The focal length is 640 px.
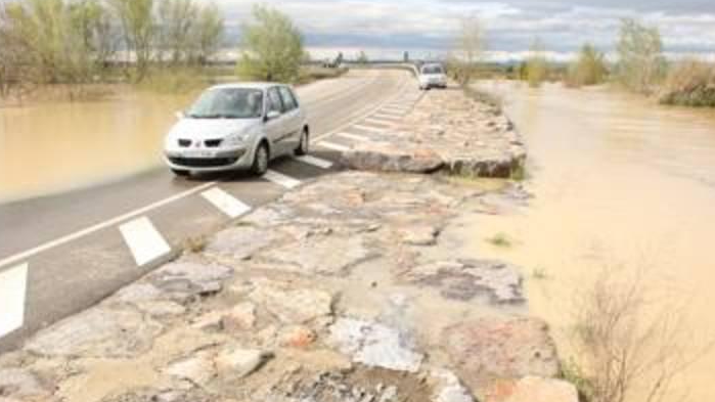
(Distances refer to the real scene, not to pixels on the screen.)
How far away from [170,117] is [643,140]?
17.4 m

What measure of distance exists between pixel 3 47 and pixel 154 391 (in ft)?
109

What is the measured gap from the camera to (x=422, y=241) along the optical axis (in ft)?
25.3

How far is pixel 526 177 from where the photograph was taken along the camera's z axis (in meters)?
12.6

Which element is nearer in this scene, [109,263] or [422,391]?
[422,391]

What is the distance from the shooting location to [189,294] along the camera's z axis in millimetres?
5820

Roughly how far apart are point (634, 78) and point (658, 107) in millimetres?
12587

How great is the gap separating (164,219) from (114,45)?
131ft

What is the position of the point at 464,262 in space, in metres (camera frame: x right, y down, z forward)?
(1.16, 0.67, 6.91)

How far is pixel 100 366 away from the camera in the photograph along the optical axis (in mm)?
4403

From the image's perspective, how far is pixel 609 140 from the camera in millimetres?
19567

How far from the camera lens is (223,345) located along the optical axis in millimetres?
4767

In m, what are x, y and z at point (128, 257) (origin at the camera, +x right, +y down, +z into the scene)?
(-2.54, 0.63, 7.02)

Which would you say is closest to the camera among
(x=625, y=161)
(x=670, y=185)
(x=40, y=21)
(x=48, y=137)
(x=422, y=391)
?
(x=422, y=391)

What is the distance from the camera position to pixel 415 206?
384 inches

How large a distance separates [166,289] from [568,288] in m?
3.87

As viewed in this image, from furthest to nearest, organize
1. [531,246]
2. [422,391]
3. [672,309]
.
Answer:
[531,246]
[672,309]
[422,391]

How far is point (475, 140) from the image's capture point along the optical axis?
15.8 m

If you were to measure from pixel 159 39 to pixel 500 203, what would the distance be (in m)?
42.0

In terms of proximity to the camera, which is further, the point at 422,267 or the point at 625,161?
the point at 625,161

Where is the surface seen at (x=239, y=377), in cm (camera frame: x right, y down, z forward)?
(-79, 119, 427)

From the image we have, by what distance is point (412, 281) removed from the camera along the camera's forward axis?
6.25m
